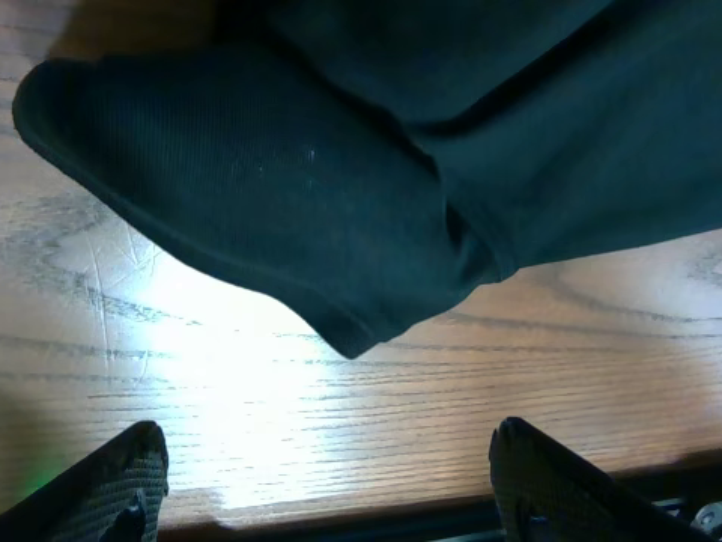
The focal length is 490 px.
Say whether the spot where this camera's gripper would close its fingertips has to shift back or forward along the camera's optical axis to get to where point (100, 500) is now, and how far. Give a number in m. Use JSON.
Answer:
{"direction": "back", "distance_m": 0.029}

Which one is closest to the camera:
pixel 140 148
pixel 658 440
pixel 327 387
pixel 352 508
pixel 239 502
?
pixel 140 148

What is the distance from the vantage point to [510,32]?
0.497 ft

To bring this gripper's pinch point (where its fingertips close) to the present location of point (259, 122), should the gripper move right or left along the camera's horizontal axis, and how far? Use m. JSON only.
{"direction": "left", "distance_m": 0.021}

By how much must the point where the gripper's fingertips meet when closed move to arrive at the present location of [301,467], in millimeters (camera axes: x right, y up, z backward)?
(-23, -65, -150)

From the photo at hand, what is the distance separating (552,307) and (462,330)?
47 mm

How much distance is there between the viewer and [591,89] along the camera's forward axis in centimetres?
17.5

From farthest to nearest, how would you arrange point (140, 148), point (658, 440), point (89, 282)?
point (658, 440) > point (89, 282) > point (140, 148)

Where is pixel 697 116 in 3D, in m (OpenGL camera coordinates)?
(0.129, 0.060, -0.196)

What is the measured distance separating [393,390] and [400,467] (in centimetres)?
5.8

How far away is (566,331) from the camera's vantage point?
25.2 cm

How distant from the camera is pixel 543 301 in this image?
0.238 metres

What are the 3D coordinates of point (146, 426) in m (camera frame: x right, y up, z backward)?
(-0.039, -0.028, -0.085)

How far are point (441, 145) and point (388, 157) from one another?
0.021m

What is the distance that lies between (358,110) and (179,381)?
0.428 feet

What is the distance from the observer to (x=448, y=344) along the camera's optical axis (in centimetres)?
23.3

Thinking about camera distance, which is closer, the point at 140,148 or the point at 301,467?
the point at 140,148

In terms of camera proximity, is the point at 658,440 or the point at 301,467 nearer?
the point at 301,467

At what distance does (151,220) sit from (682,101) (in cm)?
19.4

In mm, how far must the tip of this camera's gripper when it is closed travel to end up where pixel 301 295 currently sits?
81

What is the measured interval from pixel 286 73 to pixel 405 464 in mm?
211

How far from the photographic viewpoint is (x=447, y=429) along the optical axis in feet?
0.862

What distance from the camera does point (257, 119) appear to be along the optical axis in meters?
0.131

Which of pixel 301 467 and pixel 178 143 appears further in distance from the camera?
pixel 301 467

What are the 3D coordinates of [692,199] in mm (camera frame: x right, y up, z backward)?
(142, 31, -217)

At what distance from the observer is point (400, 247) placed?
0.165 metres

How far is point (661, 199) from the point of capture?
0.213 m
